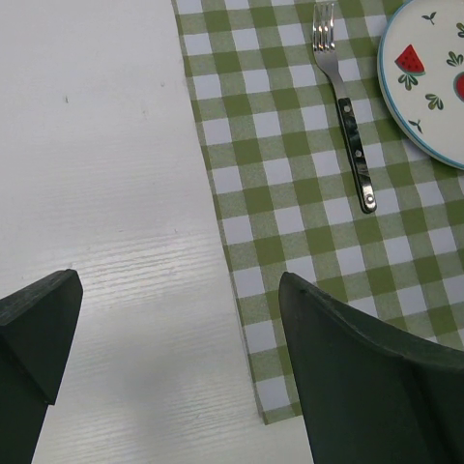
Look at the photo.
Prompt: If the plate located at x=451, y=81 gets towed away from the middle of the image, which side goes last, right or left?
Response: left

Prompt: To drag the plate located at x=451, y=81 toward the middle of the image, which side of it do you hold, left or right?
Response: left

